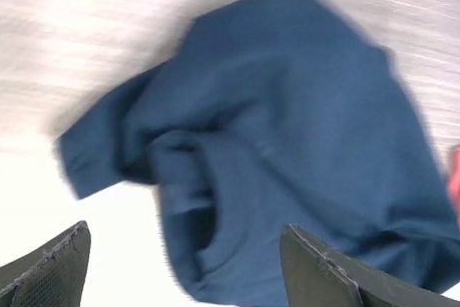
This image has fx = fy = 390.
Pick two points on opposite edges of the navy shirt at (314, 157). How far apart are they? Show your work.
Real size ≈ 22.7 cm
Edge pixels: (165, 234), (412, 107)
Apparent size = √((412 − 165)² + (234 − 107)²) = 278 px
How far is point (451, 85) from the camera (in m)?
0.413
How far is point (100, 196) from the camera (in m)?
0.314
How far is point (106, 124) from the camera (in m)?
0.278
